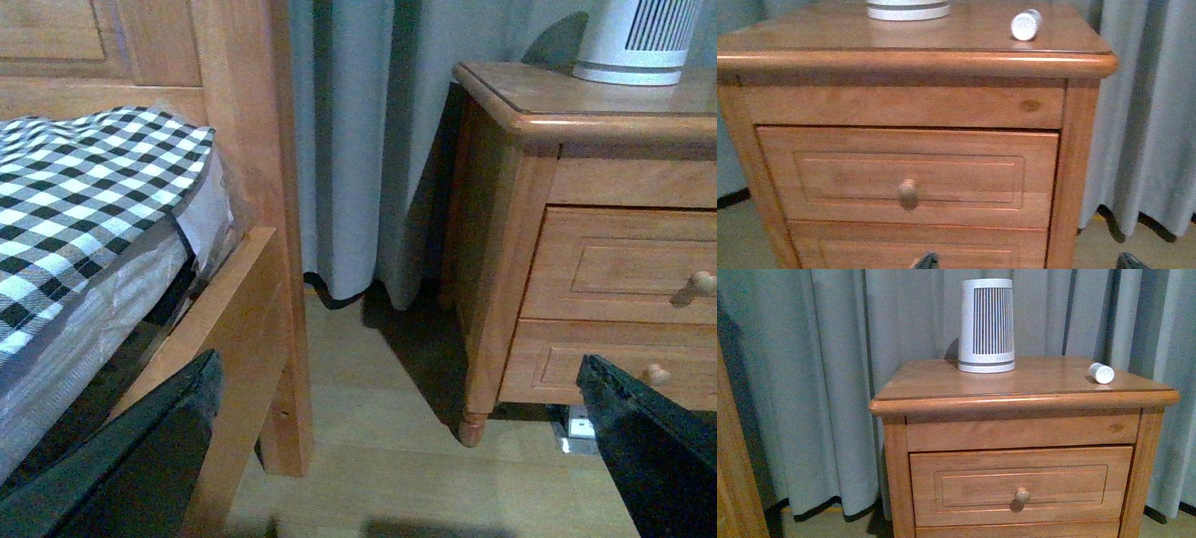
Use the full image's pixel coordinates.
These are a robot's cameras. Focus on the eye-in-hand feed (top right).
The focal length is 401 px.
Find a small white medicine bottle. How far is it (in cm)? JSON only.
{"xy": [1027, 24], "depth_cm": 45.5}
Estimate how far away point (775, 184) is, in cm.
54.8
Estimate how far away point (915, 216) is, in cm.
56.4
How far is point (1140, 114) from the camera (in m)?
0.797
